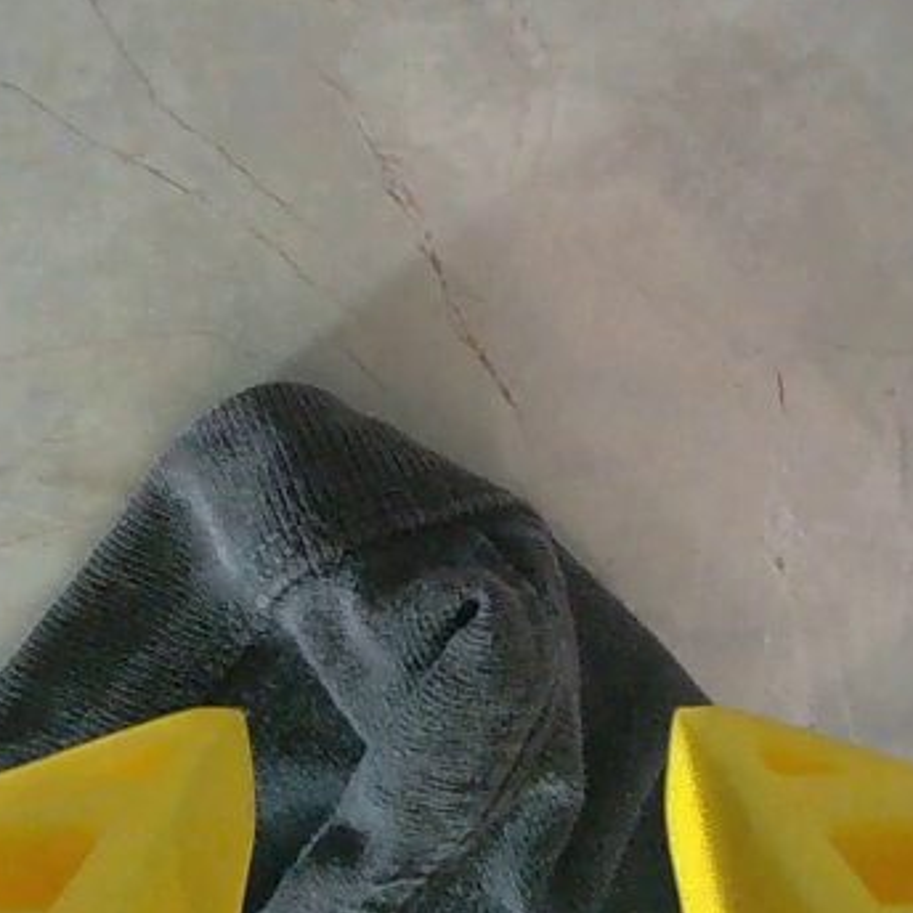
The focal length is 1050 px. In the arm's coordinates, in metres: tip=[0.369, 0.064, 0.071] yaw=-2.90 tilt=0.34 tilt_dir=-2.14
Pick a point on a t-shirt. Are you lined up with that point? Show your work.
T-shirt: at (388, 632)
Going straight down, the gripper lands at: (404, 639)
Error right in the image ≈ -0.001 m
Error up in the image ≈ 0.000 m
Image right, in the arm's axes = (cos(yaw), sin(yaw)) = (cos(-2.90), sin(-2.90)) = (-0.971, -0.239)
Image up, in the arm's axes = (-sin(yaw), cos(yaw)) = (0.239, -0.971)
Move = error right × image right + error up × image up = -0.001 × (-0.971, -0.239) + 0.000 × (0.239, -0.971) = (0.001, 0.000) m
New position = tip + move = (0.369, 0.064) + (0.001, 0.000) = (0.370, 0.064) m
Distance to move = √(0.001² + 0.000²) = 0.001 m
Lined up (within 0.02 m)? 0.001 < 0.02, so yes
